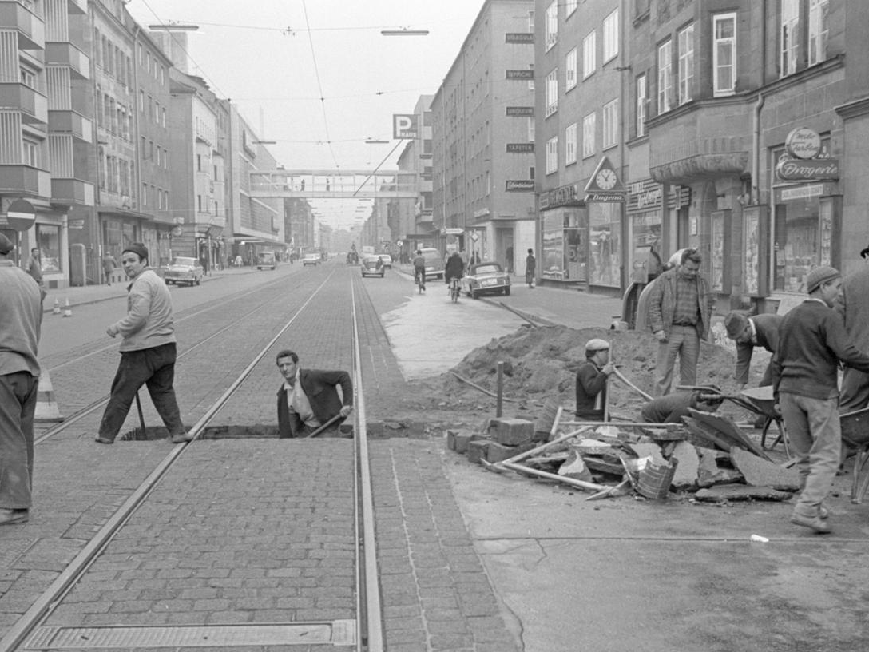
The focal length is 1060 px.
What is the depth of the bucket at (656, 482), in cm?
738.3
